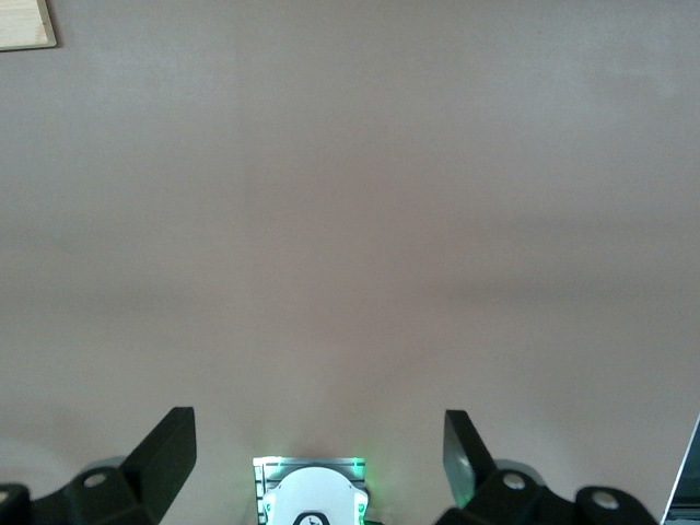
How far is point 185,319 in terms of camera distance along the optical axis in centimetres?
65.0

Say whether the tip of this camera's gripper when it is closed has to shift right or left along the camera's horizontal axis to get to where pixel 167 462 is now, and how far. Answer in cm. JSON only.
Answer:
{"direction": "left", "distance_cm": 4.5}

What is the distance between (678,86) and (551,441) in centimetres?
58.4

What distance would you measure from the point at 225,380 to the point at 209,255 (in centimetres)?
21.3

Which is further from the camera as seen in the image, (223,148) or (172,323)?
(172,323)

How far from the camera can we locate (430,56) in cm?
53.7

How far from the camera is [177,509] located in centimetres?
77.5

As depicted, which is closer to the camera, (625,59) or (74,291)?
(625,59)

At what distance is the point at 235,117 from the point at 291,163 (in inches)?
3.65

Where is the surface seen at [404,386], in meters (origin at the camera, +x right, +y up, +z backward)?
(0.085, -0.202, -0.698)

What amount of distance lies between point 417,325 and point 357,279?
0.401 feet

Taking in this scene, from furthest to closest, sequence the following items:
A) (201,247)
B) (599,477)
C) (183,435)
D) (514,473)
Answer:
(599,477) → (201,247) → (183,435) → (514,473)

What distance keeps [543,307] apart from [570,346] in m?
0.088

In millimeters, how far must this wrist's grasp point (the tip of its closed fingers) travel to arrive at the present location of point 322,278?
472

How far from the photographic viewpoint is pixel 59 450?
726 millimetres

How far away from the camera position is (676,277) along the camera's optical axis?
0.644 meters

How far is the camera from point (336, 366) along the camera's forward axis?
68.3 cm

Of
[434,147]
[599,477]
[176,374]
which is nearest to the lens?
[434,147]

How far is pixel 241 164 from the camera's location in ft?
1.890

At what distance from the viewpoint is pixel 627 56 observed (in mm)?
541

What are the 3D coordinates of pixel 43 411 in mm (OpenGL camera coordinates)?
(-517, -247, -700)

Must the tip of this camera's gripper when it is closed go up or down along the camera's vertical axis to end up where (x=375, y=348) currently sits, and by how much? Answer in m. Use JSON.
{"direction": "down", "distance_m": 0.074}

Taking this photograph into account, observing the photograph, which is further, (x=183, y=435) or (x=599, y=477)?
(x=599, y=477)

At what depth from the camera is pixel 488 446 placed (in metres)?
0.743

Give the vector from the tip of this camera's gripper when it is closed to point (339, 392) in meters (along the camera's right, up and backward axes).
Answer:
(-0.011, -0.152, -0.535)

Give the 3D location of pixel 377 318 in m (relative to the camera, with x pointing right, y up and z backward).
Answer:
(0.039, -0.084, -0.656)

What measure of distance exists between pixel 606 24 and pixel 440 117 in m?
0.233
